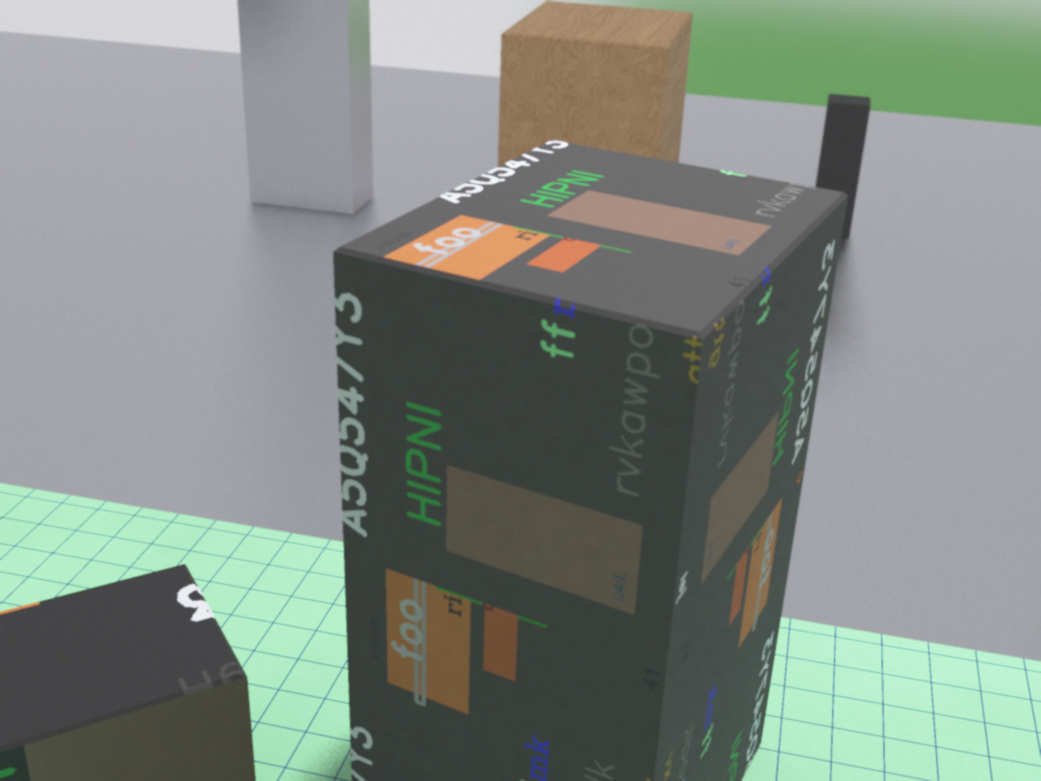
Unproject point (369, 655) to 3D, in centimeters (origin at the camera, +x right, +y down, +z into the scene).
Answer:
(-2.9, 5.1, 24.0)

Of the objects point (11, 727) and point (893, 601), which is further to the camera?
point (893, 601)

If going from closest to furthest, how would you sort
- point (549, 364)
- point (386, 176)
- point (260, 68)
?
point (549, 364) < point (260, 68) < point (386, 176)

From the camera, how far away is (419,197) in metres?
3.412

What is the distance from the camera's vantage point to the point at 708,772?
10.12 inches

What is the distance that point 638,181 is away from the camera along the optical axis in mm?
243

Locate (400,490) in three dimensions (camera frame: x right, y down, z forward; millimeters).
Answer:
(-21, 18, 220)

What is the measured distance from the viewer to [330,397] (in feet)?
7.706

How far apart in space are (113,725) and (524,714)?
0.273ft

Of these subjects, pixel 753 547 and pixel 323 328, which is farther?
pixel 323 328

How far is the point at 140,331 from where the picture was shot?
2.577m

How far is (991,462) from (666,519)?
2.178 metres

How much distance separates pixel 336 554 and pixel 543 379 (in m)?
0.191

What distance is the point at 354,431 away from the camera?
21.9 centimetres

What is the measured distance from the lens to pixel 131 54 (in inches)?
190.38

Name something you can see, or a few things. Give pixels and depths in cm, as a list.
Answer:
- box (576,466): 19.9 cm

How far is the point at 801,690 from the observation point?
1.061 feet

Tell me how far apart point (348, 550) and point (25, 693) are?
2.96 inches
